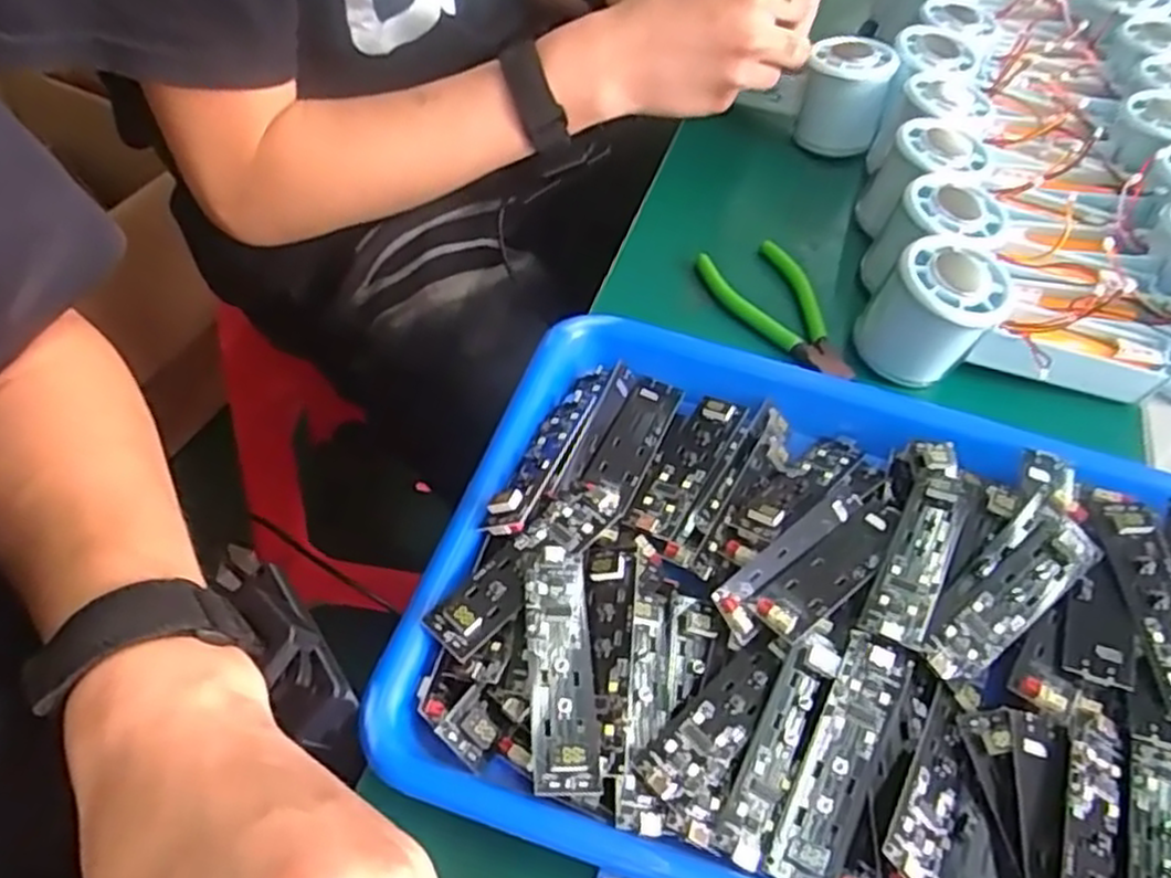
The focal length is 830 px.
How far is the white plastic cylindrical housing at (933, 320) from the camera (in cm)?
43.5
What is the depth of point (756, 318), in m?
0.467
